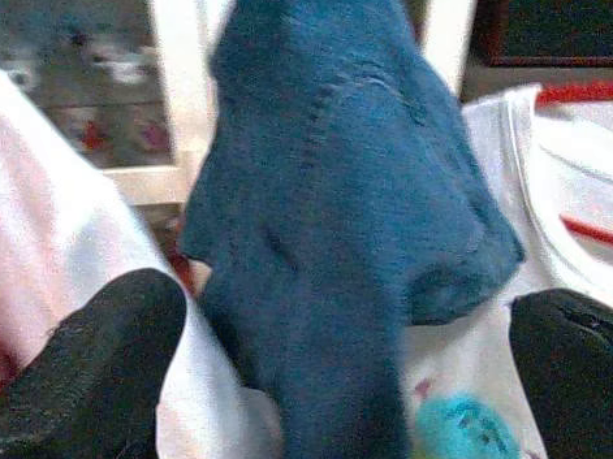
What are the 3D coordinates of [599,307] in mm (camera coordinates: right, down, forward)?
(50, 13, 89)

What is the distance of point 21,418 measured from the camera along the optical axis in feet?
0.20

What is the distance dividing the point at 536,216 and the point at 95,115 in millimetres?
787

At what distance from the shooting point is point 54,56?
877 millimetres

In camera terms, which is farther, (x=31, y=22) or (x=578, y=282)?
(x=31, y=22)

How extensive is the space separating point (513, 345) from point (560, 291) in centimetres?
1.4

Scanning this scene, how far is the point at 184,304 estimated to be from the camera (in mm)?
104

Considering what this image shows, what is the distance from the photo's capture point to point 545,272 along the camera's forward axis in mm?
267

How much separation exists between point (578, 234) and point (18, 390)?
27.9 cm

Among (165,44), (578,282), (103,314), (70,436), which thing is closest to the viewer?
(70,436)

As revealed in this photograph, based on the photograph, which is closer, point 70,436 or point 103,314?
point 70,436

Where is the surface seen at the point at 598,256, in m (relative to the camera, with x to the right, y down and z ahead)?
(0.152, 0.015, 0.277)

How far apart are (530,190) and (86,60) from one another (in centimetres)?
80.2

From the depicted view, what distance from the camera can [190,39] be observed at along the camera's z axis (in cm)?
72.7

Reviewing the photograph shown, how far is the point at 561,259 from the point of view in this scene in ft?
0.86

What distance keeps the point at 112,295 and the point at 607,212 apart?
0.27m

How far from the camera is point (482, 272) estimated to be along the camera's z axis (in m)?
0.20

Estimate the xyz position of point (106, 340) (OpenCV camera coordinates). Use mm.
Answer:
(-28, 16, 74)

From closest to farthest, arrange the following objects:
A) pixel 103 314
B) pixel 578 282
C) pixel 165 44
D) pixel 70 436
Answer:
pixel 70 436, pixel 103 314, pixel 578 282, pixel 165 44

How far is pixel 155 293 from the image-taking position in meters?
0.09

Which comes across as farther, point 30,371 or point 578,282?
point 578,282

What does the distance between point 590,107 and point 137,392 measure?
0.28m

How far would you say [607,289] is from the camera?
0.27 meters
